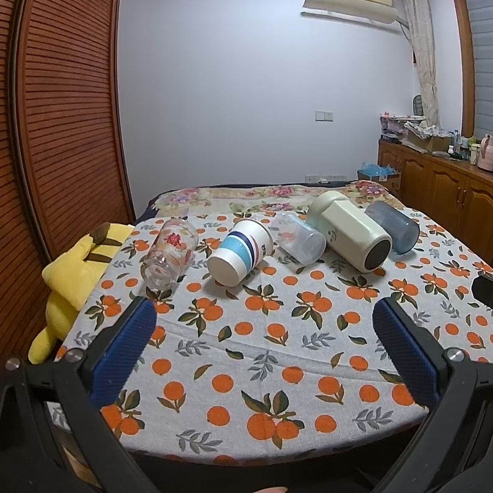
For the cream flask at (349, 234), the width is 0.075 m.
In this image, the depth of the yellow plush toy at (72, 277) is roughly 0.442 m.
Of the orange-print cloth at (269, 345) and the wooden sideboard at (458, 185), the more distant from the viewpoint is the wooden sideboard.
